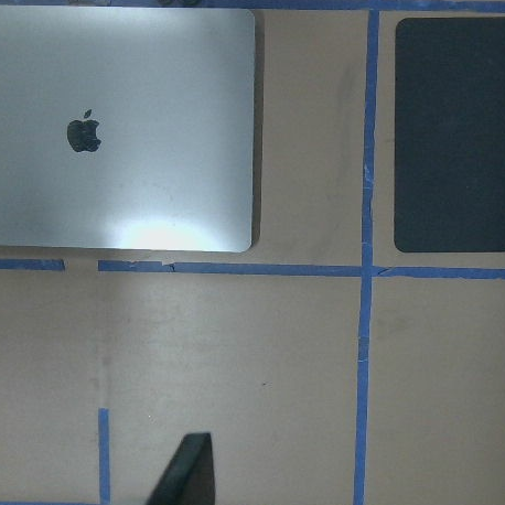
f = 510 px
Q1. How far past the fingertips, in the pointing direction, is the closed silver notebook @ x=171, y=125? In mm, please.
A1. 317 mm

Q2. on the wrist cam picture how far up or down is the closed silver notebook from where the fingers aim
In mm, please.
A2. up by 142 mm

Q3. Which way should the end effector shift to line up with the closed silver notebook, left or right?
A3. left

